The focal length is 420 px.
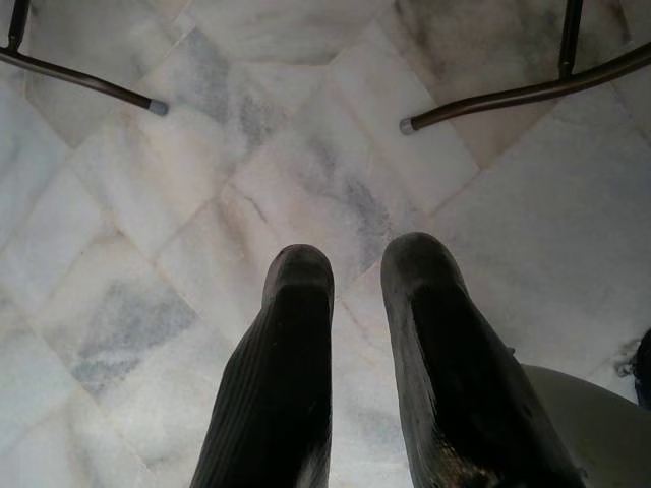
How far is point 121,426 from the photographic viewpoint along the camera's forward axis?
69.7cm

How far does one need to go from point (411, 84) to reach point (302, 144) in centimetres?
19.5

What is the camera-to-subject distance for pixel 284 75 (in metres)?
0.683

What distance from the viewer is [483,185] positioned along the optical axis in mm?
613

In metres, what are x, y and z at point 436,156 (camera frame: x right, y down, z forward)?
(0.168, -0.131, 0.630)

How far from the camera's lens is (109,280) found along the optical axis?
0.721 meters

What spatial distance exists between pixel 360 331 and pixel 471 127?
13.89 inches

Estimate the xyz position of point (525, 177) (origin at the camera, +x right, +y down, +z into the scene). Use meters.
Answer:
(0.290, -0.094, 0.601)

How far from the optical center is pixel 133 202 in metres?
0.722

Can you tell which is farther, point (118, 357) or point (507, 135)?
point (118, 357)

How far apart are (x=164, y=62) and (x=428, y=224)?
1.786ft

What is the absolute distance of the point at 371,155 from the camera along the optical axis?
2.131 feet

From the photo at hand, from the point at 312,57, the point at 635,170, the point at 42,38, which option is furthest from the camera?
the point at 42,38

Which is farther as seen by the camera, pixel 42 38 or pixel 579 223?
pixel 42 38

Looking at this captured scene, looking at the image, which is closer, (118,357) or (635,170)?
(635,170)

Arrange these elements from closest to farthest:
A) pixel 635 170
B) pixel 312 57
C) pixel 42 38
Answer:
pixel 635 170 < pixel 312 57 < pixel 42 38

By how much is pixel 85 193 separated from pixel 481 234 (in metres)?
0.684

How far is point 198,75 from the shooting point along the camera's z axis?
716mm

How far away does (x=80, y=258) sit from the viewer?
73.7 centimetres

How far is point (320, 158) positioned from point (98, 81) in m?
0.387

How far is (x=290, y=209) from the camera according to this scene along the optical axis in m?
0.667

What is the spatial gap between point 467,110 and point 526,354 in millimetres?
361

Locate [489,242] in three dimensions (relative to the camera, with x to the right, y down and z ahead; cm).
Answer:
(23.9, 0.1, 60.6)
